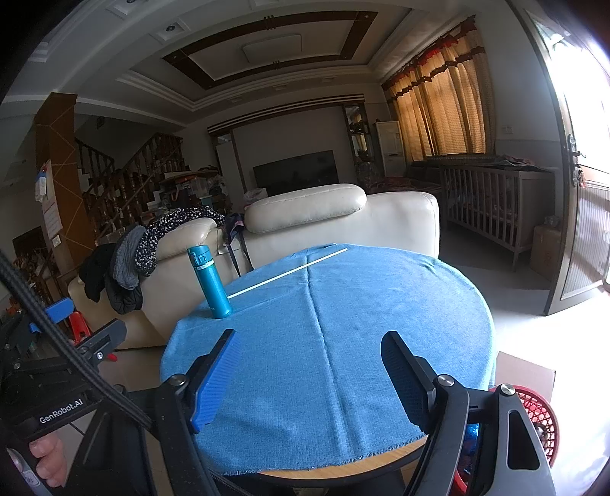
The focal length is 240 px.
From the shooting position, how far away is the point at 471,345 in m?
0.391

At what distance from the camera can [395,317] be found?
0.548 metres

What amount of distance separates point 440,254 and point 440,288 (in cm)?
175.9

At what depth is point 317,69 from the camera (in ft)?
10.529

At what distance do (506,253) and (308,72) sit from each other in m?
4.281

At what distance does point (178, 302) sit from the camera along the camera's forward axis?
3.771 ft

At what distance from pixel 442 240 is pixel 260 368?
2547mm

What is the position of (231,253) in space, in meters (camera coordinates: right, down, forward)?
(-0.359, -0.073, 1.062)

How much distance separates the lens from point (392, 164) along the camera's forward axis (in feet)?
13.989

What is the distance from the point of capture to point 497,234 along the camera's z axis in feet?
5.388

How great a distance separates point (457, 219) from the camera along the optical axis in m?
2.288

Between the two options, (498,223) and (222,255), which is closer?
(222,255)

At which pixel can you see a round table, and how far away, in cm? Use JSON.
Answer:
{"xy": [343, 471], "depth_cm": 24.8}

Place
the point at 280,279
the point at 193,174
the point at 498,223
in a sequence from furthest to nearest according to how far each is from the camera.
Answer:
the point at 193,174
the point at 498,223
the point at 280,279

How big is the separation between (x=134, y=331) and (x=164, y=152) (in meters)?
3.587

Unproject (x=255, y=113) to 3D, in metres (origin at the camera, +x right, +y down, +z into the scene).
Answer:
(-1.079, -3.179, 3.961)

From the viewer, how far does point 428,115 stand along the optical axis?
9.431ft

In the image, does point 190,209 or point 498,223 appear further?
point 498,223
